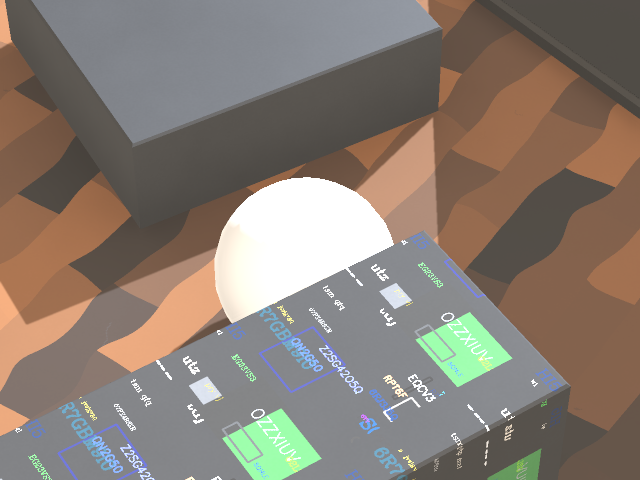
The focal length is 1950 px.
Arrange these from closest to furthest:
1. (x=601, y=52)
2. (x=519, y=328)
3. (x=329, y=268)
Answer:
(x=329, y=268)
(x=519, y=328)
(x=601, y=52)

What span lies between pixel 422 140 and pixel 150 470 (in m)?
0.245

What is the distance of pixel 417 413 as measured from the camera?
1.583 ft

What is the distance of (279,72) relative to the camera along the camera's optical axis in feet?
2.136

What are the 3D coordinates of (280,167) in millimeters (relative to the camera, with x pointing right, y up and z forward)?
(-14, 25, 672)

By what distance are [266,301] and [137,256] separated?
81 mm

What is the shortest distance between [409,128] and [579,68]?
0.067 m

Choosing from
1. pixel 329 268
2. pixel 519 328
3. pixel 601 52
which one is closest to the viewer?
pixel 329 268

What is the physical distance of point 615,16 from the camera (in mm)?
718

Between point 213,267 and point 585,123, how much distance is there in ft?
0.479

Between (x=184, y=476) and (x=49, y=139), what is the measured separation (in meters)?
0.244

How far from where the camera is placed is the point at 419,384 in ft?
1.604

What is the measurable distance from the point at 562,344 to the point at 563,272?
0.031m

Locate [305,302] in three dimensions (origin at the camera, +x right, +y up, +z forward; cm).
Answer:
(-0.4, -1.6, 50.7)

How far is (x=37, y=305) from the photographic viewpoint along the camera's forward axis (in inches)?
24.98

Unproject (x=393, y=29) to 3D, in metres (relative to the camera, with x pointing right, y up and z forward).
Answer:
(0.025, 0.072, 0.665)

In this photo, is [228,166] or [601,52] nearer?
[228,166]

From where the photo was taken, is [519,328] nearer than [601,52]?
Yes

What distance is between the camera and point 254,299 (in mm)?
584

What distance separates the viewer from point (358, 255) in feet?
1.913

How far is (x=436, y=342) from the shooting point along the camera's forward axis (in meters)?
0.498

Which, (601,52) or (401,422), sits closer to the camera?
(401,422)

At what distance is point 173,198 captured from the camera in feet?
2.147
